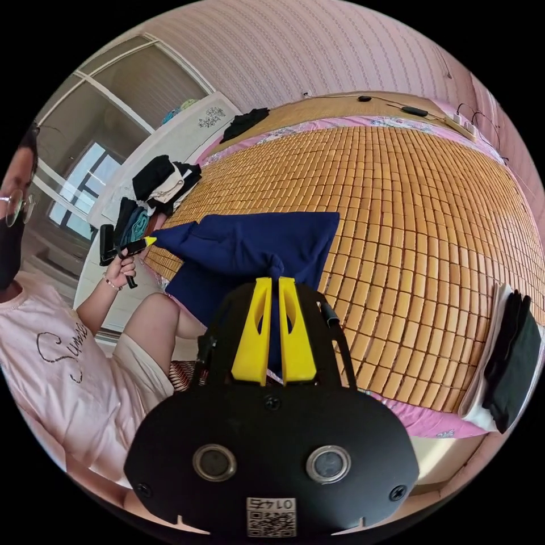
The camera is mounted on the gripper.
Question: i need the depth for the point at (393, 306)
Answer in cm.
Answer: About 19.9 cm.

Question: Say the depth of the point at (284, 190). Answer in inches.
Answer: 16.2 in from the camera.

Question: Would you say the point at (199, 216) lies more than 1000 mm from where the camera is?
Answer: No

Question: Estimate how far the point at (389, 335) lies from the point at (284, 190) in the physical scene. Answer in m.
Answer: Roughly 0.421 m.

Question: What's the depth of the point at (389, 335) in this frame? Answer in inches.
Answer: Estimated at 7.4 in.

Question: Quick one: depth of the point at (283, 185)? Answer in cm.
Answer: Roughly 42.2 cm from the viewpoint.

